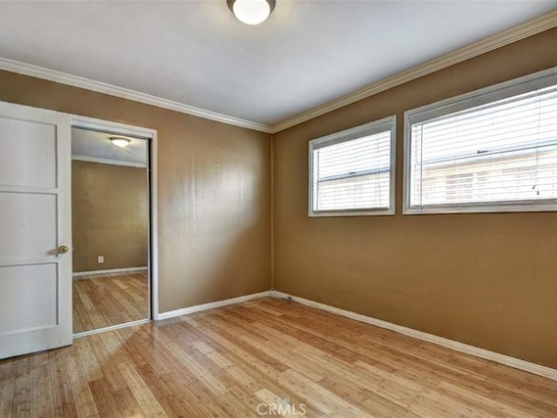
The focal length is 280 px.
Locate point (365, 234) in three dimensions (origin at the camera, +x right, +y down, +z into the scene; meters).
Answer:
(1.02, 0.30, 3.32)

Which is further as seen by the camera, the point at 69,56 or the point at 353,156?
the point at 353,156

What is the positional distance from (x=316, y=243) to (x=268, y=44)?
248 centimetres

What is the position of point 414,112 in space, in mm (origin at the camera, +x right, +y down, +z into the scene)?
(1364, -974, 2863)

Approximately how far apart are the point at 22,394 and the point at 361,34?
3.63m

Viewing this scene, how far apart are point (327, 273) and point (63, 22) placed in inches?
141

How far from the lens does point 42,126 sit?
2.53 m

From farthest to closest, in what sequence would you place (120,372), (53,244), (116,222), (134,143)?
(116,222) > (134,143) > (53,244) > (120,372)

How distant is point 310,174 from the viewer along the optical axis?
395 centimetres

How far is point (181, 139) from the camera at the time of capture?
3593mm

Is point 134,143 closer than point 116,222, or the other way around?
point 134,143

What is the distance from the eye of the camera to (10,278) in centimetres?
237

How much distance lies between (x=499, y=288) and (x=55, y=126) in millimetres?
4202

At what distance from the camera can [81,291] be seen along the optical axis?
4577 mm

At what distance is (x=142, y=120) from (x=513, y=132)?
12.0 feet

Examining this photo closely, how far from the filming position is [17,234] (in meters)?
2.41

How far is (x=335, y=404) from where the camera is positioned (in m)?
1.84

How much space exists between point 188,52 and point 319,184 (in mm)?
2241

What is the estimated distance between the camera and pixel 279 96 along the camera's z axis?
11.0ft

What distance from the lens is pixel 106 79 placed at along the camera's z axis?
113 inches

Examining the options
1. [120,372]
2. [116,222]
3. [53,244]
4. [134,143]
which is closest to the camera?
[120,372]

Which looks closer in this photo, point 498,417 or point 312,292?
point 498,417

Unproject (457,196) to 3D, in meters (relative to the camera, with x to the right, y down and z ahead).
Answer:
(1.63, -0.12, 2.62)
